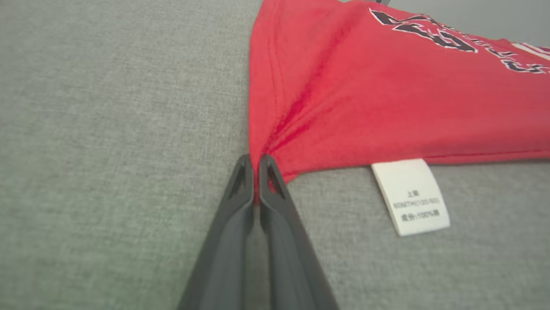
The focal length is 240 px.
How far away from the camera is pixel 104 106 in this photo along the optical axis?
110 millimetres

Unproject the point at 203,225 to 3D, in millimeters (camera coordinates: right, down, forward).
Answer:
(-26, 25, 88)

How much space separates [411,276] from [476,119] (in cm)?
10.5

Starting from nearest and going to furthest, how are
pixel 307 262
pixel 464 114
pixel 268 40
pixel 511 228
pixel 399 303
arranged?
pixel 307 262 → pixel 399 303 → pixel 511 228 → pixel 464 114 → pixel 268 40

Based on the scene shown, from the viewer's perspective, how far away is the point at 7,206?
7.8cm

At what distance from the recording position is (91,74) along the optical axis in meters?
0.121

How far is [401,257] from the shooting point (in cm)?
9.5

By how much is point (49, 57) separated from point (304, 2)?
19.6cm

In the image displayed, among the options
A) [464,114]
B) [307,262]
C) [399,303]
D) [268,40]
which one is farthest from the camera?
[268,40]

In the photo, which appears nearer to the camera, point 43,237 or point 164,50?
point 43,237

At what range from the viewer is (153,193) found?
9.1 cm

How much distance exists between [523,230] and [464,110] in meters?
0.070

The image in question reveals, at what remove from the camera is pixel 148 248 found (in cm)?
8.0

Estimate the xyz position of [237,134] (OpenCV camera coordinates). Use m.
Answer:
(-0.018, -0.010, 0.115)

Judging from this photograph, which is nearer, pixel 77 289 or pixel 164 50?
pixel 77 289

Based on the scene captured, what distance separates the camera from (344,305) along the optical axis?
0.270 ft

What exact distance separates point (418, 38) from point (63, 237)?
25.2 cm

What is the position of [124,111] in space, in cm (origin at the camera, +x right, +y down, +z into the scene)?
(-7.2, -2.1, 11.1)

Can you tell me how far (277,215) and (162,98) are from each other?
0.289 ft

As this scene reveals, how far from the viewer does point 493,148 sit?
0.136 meters

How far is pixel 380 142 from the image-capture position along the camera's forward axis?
0.122 meters

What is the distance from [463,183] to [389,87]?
6.7 cm

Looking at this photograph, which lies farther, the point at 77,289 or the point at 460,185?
the point at 460,185
